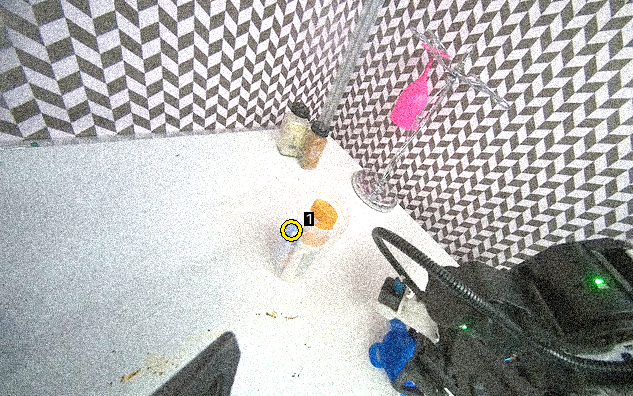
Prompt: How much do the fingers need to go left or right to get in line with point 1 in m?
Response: 0.060m left.

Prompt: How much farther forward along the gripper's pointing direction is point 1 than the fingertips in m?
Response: 0.197m.

